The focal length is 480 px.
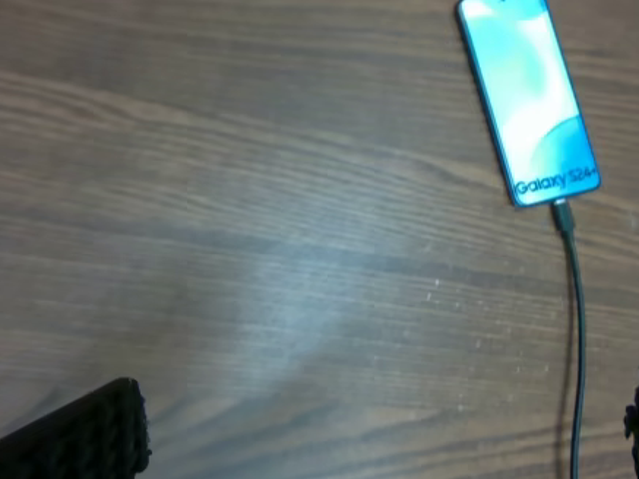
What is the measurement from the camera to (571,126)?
326 mm

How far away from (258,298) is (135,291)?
0.065m

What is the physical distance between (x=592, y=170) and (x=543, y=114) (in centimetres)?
5.5

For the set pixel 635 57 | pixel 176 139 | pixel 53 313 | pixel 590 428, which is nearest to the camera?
pixel 53 313

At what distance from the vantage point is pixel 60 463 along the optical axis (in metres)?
0.080

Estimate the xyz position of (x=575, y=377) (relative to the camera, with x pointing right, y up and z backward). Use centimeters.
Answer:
(17.6, -9.6, -30.9)

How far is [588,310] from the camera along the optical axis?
0.318 m

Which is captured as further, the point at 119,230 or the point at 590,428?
the point at 590,428

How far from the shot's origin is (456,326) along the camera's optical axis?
29.9 centimetres

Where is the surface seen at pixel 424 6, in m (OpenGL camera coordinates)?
(0.075, 0.165, -0.328)

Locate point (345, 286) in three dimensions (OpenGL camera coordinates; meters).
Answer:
(0.017, -0.029, -0.290)

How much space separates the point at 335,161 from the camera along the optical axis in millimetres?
300

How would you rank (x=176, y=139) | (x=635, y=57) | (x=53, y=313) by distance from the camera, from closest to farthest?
(x=53, y=313), (x=176, y=139), (x=635, y=57)

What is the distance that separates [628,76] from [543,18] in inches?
3.57

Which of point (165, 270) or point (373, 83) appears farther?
point (373, 83)

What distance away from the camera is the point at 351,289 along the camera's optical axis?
290mm

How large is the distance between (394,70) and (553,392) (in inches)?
9.57

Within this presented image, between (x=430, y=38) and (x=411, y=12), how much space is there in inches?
0.89

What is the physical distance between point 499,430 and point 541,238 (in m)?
0.132

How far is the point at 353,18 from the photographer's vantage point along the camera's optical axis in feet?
1.038

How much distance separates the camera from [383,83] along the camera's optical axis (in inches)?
12.36

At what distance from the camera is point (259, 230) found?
0.286m

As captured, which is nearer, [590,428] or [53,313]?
[53,313]
